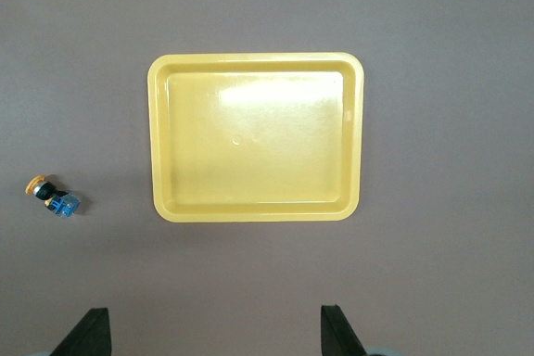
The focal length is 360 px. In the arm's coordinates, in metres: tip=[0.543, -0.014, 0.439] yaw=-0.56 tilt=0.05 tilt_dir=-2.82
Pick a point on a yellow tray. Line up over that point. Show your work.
Yellow tray: pixel (256, 137)
Going straight down, the gripper lands at: (238, 177)
Gap right in the image ~ 0.029 m
Gap up in the image ~ 0.065 m
Image right, in the arm's axes = (cos(yaw), sin(yaw)) = (cos(-0.56), sin(-0.56)) = (0.847, -0.531)
Image up, in the arm's axes = (-sin(yaw), cos(yaw)) = (0.531, 0.847)
Move = gap right * image right + gap up * image up = 0.029 * (0.847, -0.531) + 0.065 * (0.531, 0.847) = (0.059, 0.040) m
Goal = tip + move = (0.543, -0.014) + (0.059, 0.040) = (0.602, 0.026) m
Length of the move = sqrt(0.059**2 + 0.040**2) = 0.071 m
Lined up before the move (within 0.02 m)? 0.071 >= 0.02, so no
